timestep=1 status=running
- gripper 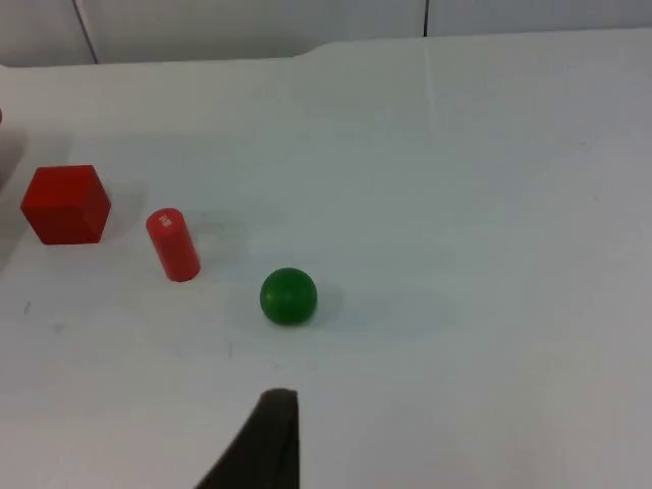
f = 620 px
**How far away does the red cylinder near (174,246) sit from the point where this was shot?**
0.480 meters

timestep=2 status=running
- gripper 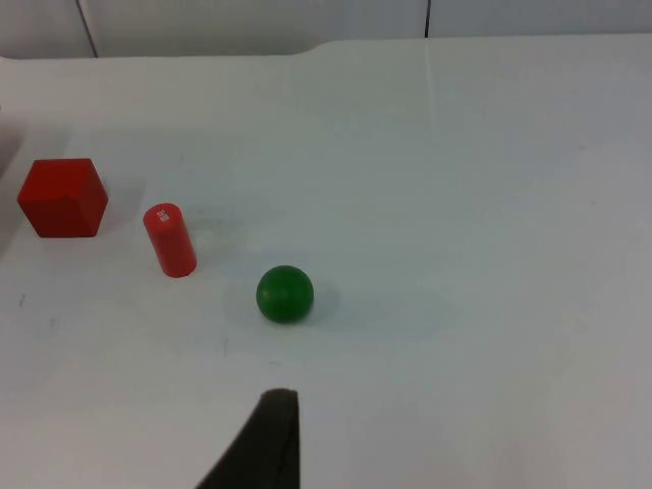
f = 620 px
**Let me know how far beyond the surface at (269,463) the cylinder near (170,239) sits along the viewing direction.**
0.389 meters

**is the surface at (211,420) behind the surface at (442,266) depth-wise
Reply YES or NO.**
NO

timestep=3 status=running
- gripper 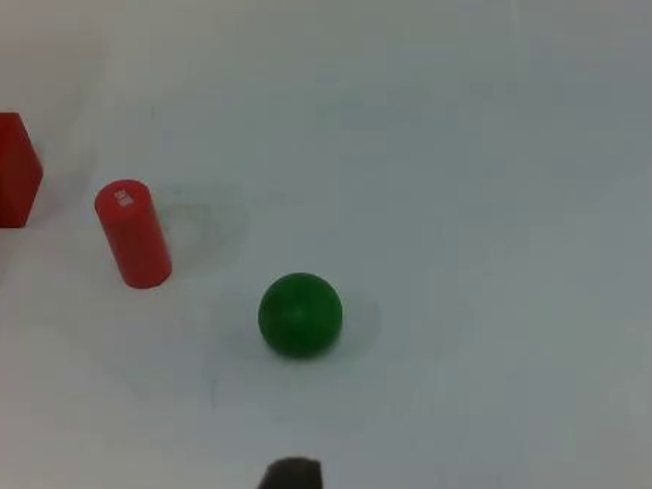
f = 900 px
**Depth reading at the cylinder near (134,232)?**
0.477 meters

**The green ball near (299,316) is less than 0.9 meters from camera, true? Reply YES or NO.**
YES

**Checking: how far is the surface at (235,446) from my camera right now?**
0.440 meters

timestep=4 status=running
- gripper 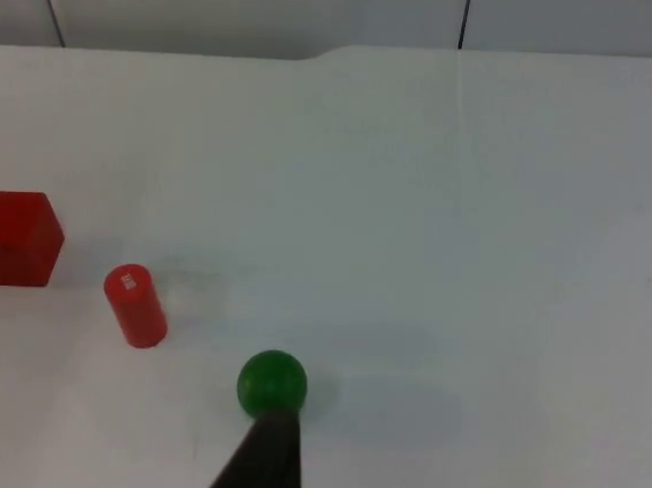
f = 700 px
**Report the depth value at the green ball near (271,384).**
0.423 meters

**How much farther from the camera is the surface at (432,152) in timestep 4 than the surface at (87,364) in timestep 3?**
0.131 meters

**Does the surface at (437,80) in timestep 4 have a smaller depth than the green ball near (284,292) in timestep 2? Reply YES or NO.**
NO

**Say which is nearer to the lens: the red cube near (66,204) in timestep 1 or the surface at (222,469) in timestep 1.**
The surface at (222,469) in timestep 1

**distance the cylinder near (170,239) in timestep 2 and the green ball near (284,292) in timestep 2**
0.099 meters

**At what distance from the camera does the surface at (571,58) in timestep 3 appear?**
0.636 meters

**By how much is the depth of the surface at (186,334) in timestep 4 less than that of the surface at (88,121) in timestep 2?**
0.170 meters

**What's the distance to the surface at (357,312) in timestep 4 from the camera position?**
0.499 meters

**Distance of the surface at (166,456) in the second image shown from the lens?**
0.411 meters

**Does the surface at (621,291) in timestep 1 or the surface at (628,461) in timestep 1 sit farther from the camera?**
The surface at (621,291) in timestep 1

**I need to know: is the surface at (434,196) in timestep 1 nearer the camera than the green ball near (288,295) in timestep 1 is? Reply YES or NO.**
NO

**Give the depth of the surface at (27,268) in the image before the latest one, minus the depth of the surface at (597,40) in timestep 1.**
-0.188 meters

